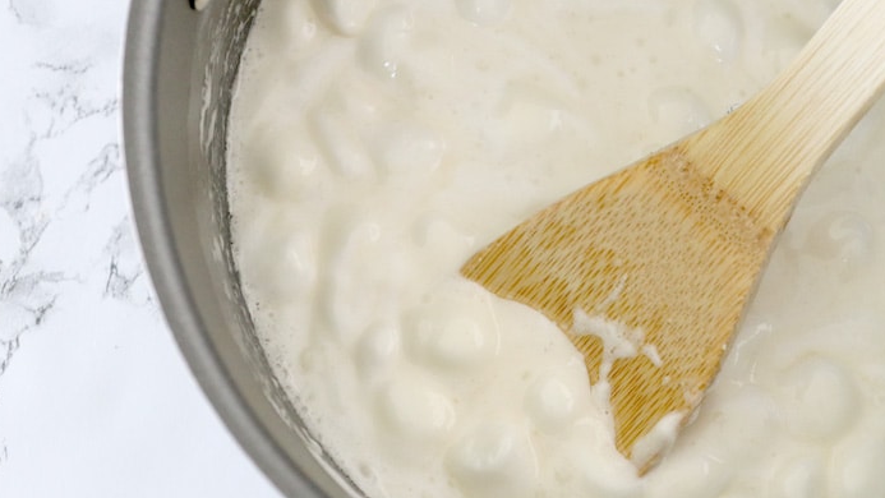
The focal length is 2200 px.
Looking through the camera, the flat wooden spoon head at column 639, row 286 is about 0.46 meters away.
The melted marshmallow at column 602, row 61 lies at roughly 0.48 meters from the camera.
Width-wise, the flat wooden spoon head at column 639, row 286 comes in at 0.06 meters.
